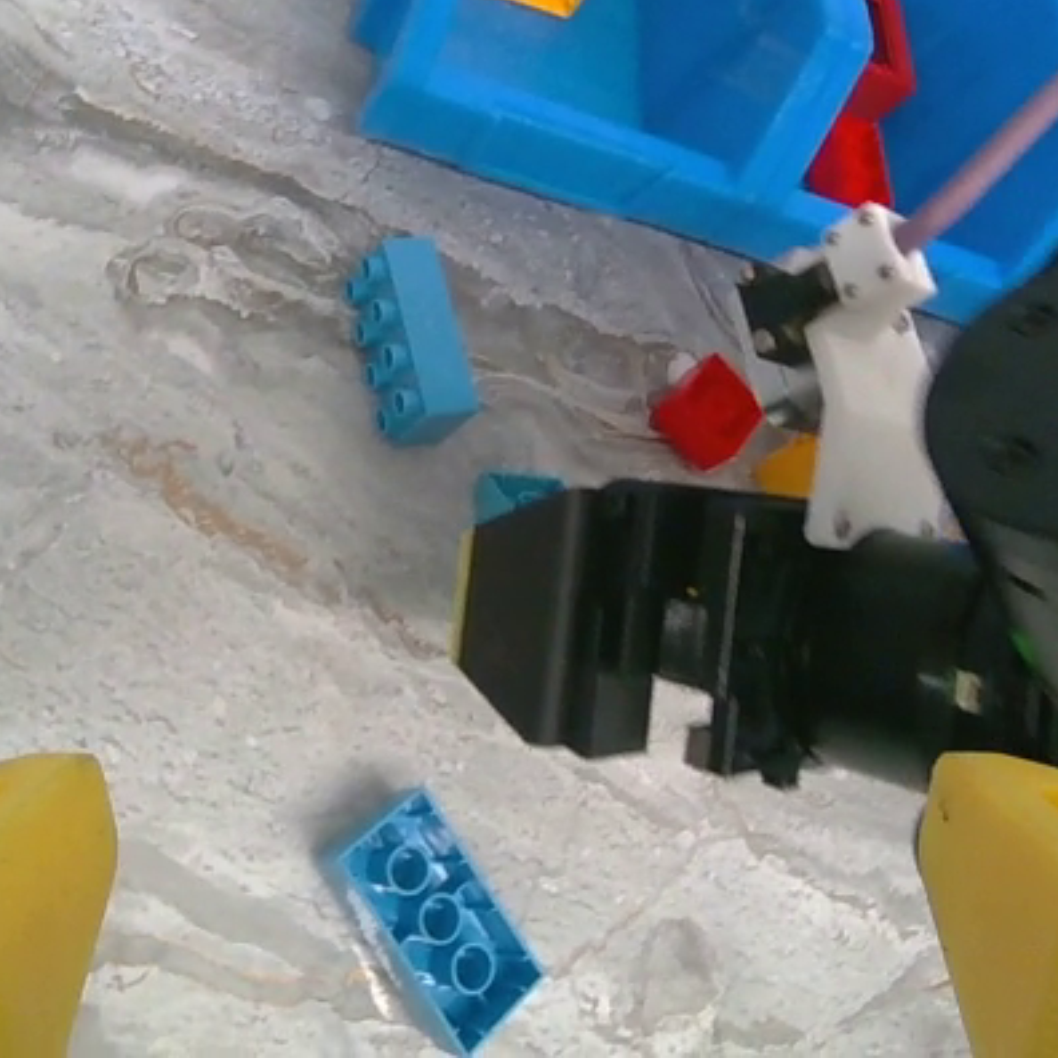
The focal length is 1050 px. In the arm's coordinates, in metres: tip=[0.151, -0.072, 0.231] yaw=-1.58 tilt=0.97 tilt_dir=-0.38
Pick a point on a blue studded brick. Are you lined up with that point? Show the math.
Blue studded brick: pixel (436, 949)
Spot straight below the gripper: (115, 869)
Offset right in the image ≈ 0.084 m
Offset up in the image ≈ -0.018 m
Image right, in the arm's axes = (cos(yaw), sin(yaw)) = (cos(-1.58), sin(-1.58)) = (-0.009, -1.000)
Image up, in the arm's axes = (-sin(yaw), cos(yaw)) = (1.000, -0.009)
Move = offset right × image right + offset up × image up = 0.084 × (-0.009, -1.000) + (-0.018) × (1.000, -0.009) = (-0.019, -0.084) m
New position = tip + move = (0.151, -0.072) + (-0.019, -0.084) = (0.132, -0.156) m
Distance to move = √((-0.019)² + (-0.084)²) = 0.086 m
Lined up (within 0.02 m)? 0.086 ≥ 0.02, so no
